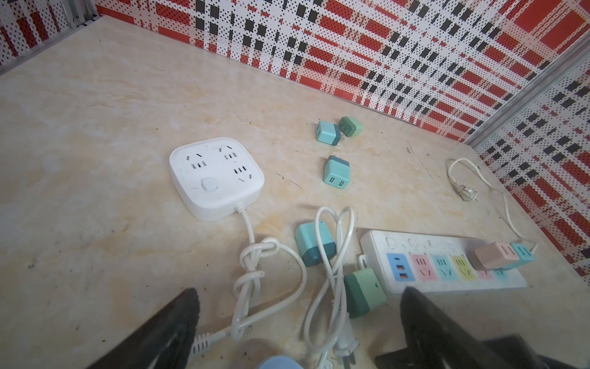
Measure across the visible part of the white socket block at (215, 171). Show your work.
Actual span ~ 10.0 cm
Opposite edges: (200, 141), (234, 211)
Span in pixels = sqrt((234 - 200)**2 + (211 - 141)**2) = 78 px
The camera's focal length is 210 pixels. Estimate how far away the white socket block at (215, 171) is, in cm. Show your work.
Distance = focal length * actual span / span in pixels = 210 * 10.0 / 78 = 26.9 cm
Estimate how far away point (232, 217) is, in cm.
26.2
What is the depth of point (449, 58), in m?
0.605
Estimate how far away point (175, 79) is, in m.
0.385
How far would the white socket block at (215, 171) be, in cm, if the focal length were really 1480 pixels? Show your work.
Distance = focal length * actual span / span in pixels = 1480 * 10.0 / 78 = 189.7 cm
